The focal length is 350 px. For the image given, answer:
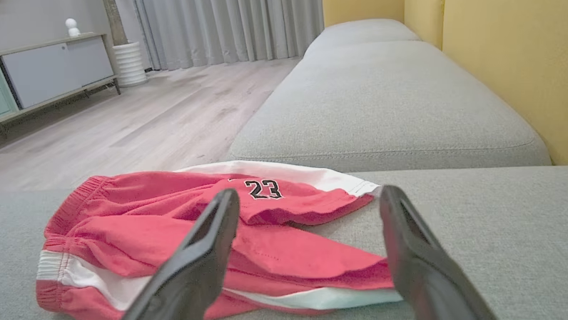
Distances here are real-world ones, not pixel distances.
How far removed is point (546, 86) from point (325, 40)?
1377mm

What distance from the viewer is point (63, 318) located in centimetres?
25.6

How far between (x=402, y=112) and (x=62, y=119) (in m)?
2.558

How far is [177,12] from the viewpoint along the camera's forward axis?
3.692 meters

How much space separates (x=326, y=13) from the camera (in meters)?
2.675

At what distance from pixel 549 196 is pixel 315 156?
0.341 meters

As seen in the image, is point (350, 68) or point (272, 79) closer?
point (350, 68)

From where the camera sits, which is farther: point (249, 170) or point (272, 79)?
point (272, 79)

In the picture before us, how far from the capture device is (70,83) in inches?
97.96

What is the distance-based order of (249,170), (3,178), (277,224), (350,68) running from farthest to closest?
(3,178) → (350,68) → (249,170) → (277,224)

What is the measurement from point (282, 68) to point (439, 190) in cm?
287.2

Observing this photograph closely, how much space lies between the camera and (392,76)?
84.7 centimetres

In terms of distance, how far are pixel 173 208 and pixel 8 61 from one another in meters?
2.353

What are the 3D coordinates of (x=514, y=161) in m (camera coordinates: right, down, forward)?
(0.360, 0.003, 0.525)

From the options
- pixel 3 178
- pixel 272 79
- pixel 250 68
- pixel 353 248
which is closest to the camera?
pixel 353 248

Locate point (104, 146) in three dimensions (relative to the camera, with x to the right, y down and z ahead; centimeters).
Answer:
(-91.5, -7.0, 185.2)

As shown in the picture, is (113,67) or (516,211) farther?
(113,67)

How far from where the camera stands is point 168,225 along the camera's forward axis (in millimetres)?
283

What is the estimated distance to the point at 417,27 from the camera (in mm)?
1827

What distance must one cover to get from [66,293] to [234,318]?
0.383ft

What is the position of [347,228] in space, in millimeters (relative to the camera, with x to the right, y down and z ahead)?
(56, 60, 304)

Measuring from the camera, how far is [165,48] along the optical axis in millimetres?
3855

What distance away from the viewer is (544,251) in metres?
0.249
